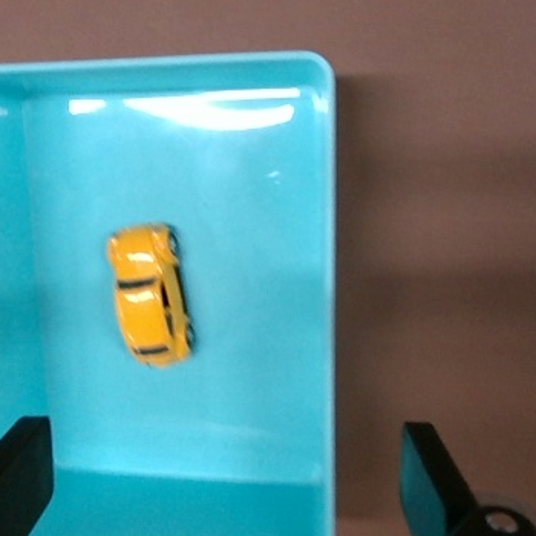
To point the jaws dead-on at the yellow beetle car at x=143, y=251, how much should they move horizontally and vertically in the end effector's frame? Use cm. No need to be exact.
Roughly 8 cm to the left and 3 cm up.
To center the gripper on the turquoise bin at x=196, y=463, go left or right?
Left, that's it.
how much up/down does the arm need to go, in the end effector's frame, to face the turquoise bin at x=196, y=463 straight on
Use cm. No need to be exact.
That's 15 cm down, gripper frame.
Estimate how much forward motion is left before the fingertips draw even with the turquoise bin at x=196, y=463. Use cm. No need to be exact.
Looks like 29 cm.
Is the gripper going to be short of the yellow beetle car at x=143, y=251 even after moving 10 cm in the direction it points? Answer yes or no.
Yes
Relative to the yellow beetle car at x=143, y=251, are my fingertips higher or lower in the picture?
The fingertips are lower in the picture.
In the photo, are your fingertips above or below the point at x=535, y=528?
In the photo, the fingertips are above the point at x=535, y=528.
